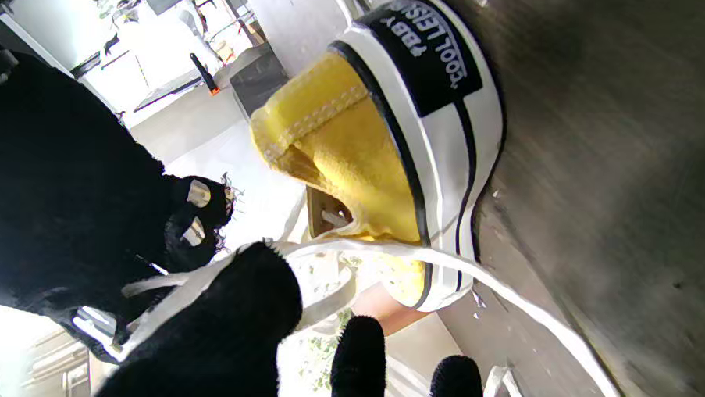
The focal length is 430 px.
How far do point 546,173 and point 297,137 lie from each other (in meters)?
0.070

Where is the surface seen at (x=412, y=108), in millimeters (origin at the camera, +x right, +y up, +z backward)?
(16, 23, -117)

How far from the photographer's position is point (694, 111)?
0.069 metres

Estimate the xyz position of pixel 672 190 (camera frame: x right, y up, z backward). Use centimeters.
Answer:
(5.8, 0.1, -8.1)

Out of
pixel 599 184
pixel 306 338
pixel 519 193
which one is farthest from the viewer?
pixel 306 338

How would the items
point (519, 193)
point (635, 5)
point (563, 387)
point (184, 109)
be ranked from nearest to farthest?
point (635, 5) < point (519, 193) < point (563, 387) < point (184, 109)

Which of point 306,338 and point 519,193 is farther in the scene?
point 306,338

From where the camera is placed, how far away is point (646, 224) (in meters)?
0.093

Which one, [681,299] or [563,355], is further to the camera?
[563,355]

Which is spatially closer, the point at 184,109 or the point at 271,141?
the point at 271,141

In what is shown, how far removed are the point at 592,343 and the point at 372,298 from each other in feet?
1.574

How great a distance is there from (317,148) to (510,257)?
4.48 inches

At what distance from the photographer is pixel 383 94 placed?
0.378ft

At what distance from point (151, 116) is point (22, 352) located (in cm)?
52.4

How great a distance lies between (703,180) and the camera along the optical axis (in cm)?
7.3

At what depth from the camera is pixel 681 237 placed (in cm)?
8.4

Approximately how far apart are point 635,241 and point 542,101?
0.038 metres

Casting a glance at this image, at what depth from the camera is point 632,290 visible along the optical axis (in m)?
0.110

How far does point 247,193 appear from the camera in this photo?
2.543ft

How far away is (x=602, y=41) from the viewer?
0.263 feet

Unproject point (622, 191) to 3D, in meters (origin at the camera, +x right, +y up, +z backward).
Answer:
(0.057, 0.001, -0.094)

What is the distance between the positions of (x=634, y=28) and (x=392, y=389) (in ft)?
1.818

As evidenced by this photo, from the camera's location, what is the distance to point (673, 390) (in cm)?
11.3
